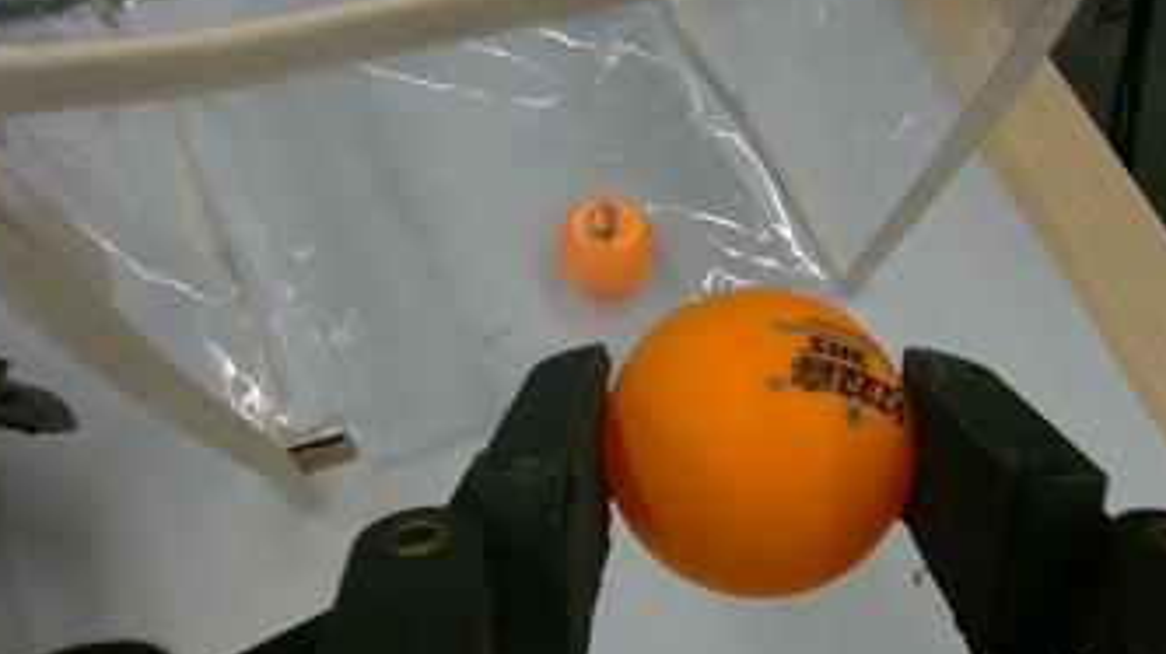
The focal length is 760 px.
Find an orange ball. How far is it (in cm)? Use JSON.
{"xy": [607, 236], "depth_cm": 29.6}
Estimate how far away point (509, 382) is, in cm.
30.7
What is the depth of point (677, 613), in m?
0.29
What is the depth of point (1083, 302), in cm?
39.1
